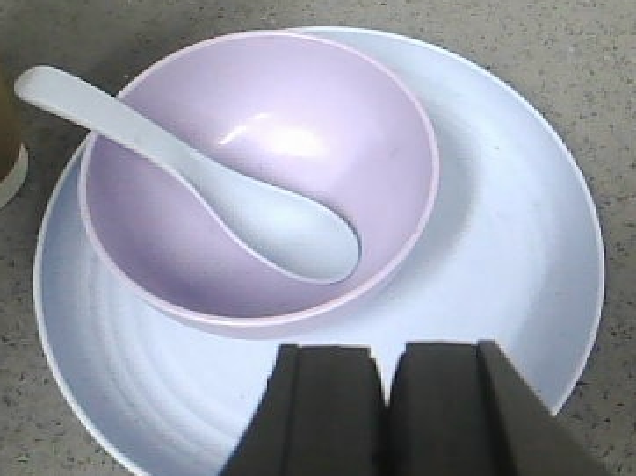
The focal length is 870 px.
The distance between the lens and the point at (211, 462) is 32.1 cm.
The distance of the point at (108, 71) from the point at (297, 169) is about 11.7 cm.
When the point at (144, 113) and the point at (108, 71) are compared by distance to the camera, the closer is the point at (144, 113).
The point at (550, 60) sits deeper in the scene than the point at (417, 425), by 33.1 cm.
